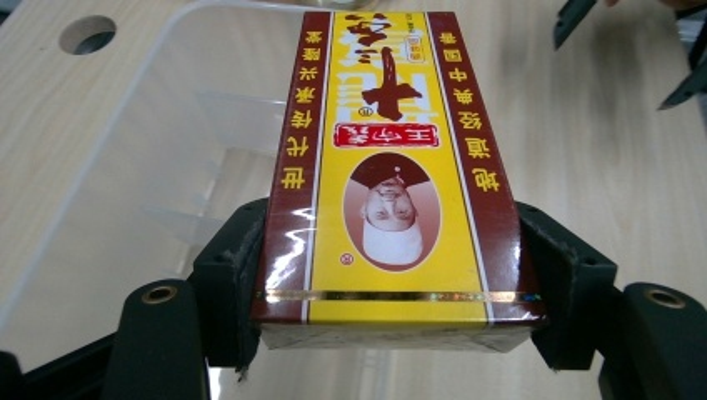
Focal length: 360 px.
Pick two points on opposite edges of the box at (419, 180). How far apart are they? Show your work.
Actual size ≈ 5.4 cm
Endpoints: (274, 179), (507, 182)
Size in pixels = √((507 − 274)² + (182 − 179)²) = 233 px
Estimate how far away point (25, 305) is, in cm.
13.9
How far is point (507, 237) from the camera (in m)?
0.077
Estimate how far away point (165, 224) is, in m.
0.207
